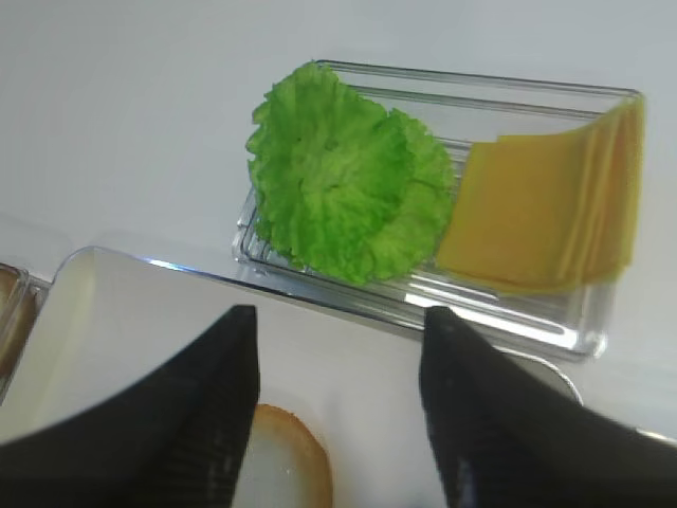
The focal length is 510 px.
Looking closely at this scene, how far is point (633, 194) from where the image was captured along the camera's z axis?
232mm

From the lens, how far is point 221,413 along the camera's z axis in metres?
0.091

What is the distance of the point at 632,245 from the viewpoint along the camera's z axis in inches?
8.86

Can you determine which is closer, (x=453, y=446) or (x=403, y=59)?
(x=453, y=446)

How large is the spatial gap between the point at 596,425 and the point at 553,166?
9.08 inches

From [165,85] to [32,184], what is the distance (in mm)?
147

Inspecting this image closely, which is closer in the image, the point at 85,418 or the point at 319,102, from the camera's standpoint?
the point at 85,418

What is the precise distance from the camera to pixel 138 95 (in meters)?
0.453

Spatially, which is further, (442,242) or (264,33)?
(264,33)

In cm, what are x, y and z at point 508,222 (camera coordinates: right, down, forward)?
(9.0, -0.8, 27.9)

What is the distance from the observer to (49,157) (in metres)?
0.462

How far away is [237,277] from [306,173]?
0.333ft

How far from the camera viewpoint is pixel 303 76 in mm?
295

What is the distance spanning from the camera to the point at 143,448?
6.0cm

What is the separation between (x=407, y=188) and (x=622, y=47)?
0.168 m

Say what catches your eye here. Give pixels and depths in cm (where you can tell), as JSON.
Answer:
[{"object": "lettuce", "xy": [349, 191], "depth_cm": 31.5}, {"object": "cheese", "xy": [540, 212], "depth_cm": 26.8}, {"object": "clear container", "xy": [529, 323]}]

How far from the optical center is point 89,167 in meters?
0.443

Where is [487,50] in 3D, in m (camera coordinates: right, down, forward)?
(0.101, -0.130, 0.360)
